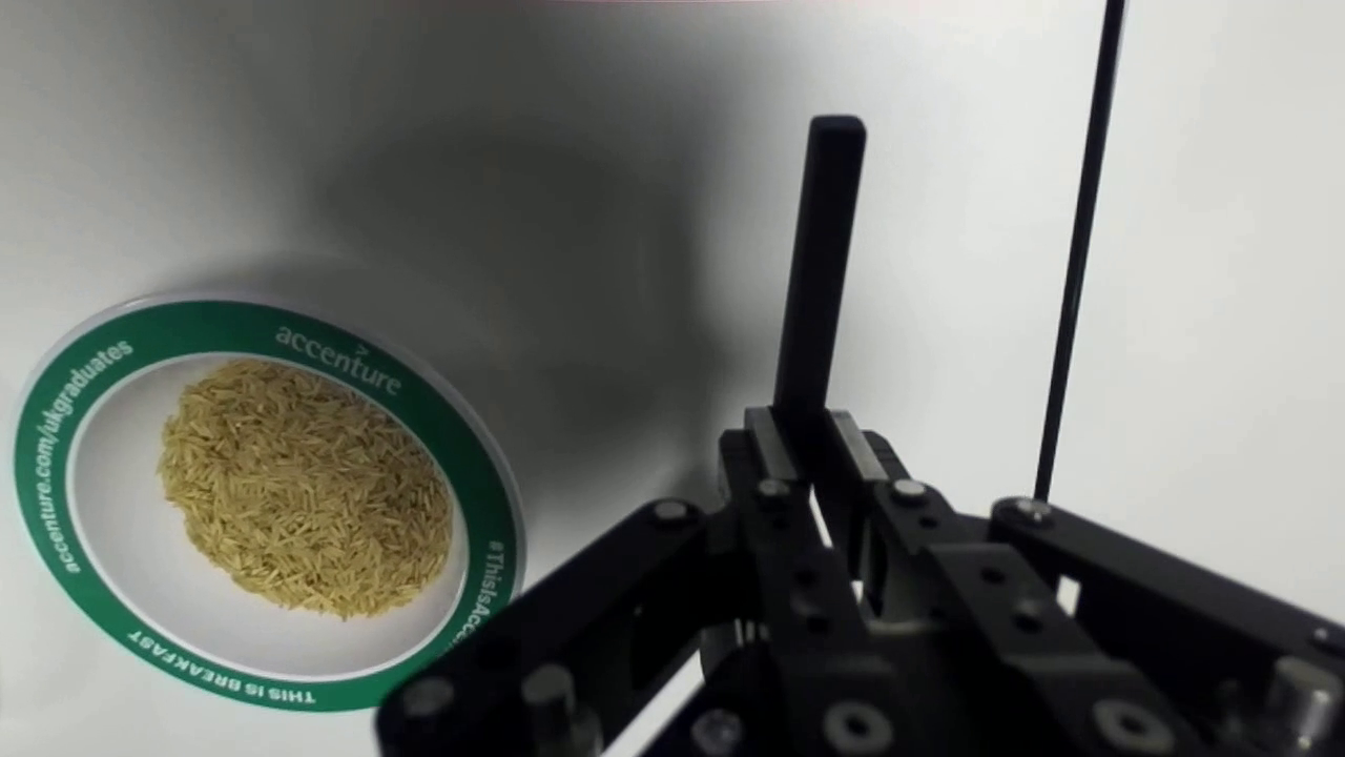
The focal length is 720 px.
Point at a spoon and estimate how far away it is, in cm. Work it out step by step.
Position in the image: (825, 251)
Endpoints: (789, 279), (843, 286)
Size in the image = √((843 − 789)² + (286 − 279)²) = 54 px
Actual size ≈ 1.1 cm
Distance = focal length × actual size / size in the image = 720 × 1.1 / 54 = 14.7 cm
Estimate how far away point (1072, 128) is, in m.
0.23
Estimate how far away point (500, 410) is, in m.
0.28
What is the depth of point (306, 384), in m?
0.25
